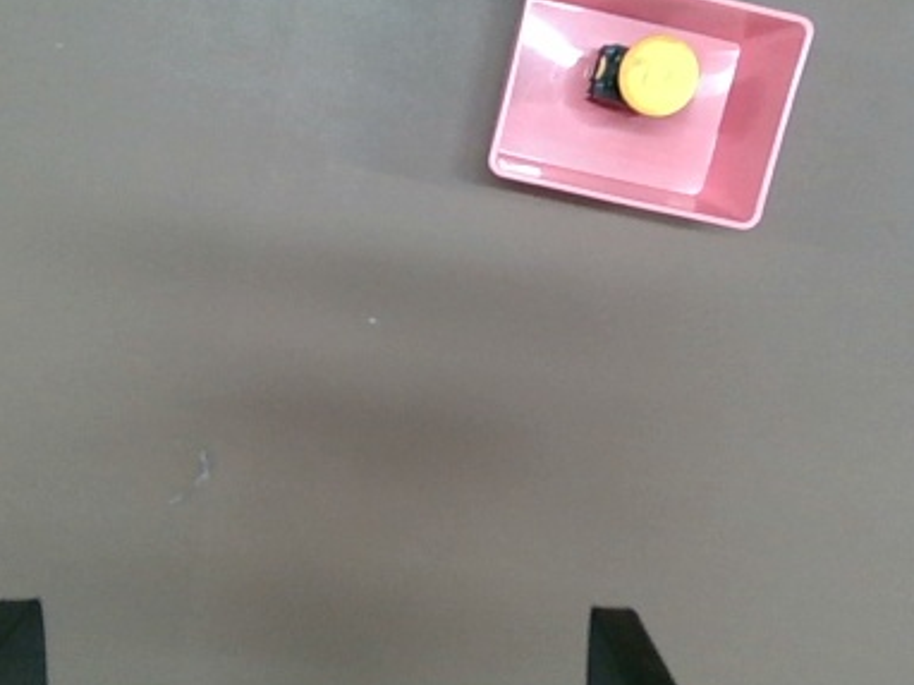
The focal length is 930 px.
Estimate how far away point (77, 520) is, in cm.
57.9
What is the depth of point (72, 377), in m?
0.56
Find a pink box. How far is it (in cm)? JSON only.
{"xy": [697, 164], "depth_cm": 53.8}
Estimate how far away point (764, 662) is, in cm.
60.6
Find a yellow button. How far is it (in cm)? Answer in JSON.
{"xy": [659, 73], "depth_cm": 44.6}
